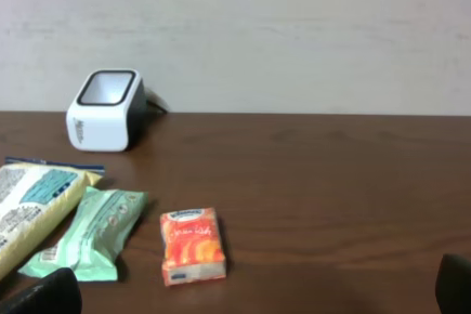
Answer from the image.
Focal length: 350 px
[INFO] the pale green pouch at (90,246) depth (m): 0.292
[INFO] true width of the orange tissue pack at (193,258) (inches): 1.9
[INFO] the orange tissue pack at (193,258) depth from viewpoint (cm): 28.8
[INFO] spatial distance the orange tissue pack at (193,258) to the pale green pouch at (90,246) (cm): 8.7
